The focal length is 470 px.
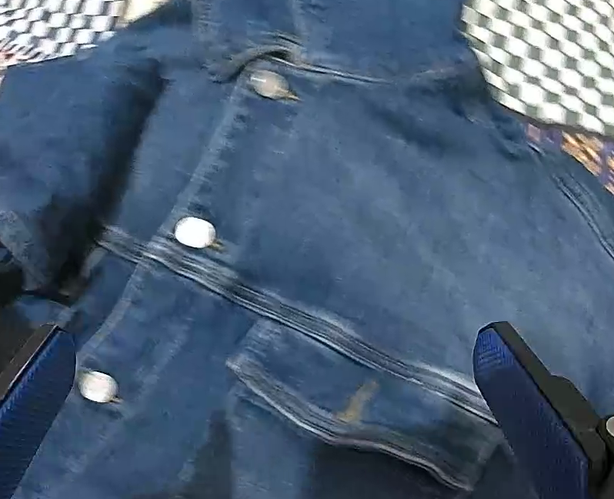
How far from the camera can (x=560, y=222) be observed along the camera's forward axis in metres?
0.244

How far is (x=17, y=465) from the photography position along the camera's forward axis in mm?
78

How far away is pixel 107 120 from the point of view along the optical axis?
0.274 metres

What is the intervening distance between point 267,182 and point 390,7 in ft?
0.456

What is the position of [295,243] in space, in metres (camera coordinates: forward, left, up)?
(0.256, 0.006, 0.003)

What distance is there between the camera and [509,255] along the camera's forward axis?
0.798ft

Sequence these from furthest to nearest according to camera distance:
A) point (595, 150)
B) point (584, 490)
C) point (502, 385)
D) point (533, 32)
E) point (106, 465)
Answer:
point (533, 32), point (595, 150), point (106, 465), point (502, 385), point (584, 490)

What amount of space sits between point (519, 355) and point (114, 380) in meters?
0.203

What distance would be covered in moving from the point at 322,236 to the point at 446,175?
8.0 cm

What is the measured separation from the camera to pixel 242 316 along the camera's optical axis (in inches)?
9.70

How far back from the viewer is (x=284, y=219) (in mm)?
259

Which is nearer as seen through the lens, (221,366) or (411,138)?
(221,366)

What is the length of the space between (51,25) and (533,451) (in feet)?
1.601

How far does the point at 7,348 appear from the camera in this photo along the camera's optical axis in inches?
9.51

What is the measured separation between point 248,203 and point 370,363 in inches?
4.31

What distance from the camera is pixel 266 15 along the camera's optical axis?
0.274 meters

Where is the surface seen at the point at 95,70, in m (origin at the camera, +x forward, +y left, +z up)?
(0.306, 0.156, 0.129)

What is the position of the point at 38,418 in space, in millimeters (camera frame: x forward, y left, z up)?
(90, 59, -40)

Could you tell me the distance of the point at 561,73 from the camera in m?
0.293

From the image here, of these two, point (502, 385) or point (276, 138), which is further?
point (276, 138)

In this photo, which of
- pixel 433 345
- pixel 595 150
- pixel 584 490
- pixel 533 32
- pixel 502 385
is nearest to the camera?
pixel 584 490

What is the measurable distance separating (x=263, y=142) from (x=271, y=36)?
7.0cm
